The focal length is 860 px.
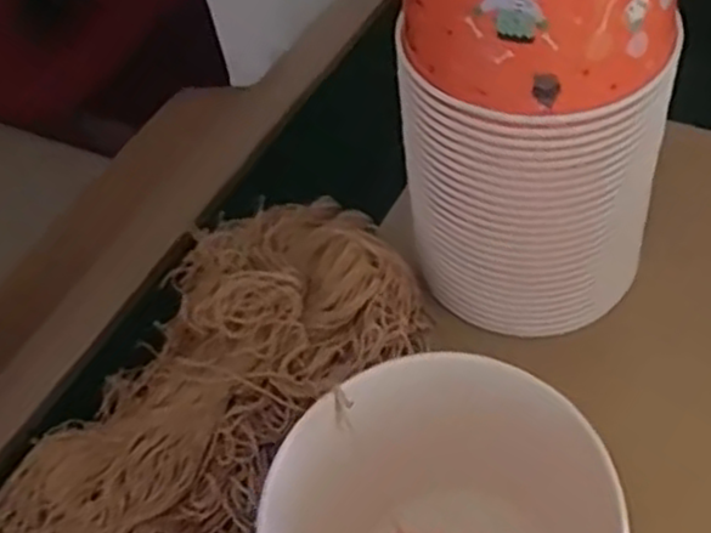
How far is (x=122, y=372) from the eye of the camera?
62.1 centimetres

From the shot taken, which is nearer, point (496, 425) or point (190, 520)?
point (496, 425)

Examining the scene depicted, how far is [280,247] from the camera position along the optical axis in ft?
1.96

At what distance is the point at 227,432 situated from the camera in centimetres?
54.0

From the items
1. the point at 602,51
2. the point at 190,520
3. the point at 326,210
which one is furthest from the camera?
the point at 326,210

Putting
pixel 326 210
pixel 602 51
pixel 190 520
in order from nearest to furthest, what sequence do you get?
pixel 602 51
pixel 190 520
pixel 326 210

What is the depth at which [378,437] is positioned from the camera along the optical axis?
44.2 centimetres

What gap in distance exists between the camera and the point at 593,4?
0.40 metres

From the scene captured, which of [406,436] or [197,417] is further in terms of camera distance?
[197,417]

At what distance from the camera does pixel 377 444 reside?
442 millimetres

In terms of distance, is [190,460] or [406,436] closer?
[406,436]

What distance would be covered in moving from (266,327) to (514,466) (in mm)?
188

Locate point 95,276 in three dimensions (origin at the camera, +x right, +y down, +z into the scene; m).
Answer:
(-0.204, 0.006, 0.696)

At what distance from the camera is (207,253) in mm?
623

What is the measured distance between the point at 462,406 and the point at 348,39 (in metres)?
0.46

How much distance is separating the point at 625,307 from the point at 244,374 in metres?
0.36

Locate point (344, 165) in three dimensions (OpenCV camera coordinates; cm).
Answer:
(-1.4, -14.4, 121.0)

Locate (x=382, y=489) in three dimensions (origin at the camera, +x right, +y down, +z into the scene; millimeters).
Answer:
(14, 112, 445)

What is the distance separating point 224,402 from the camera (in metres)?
0.54

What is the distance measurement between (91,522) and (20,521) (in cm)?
5.3

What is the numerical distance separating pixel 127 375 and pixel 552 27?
38.2cm

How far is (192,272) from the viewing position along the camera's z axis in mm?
638

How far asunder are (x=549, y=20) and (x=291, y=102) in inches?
15.76
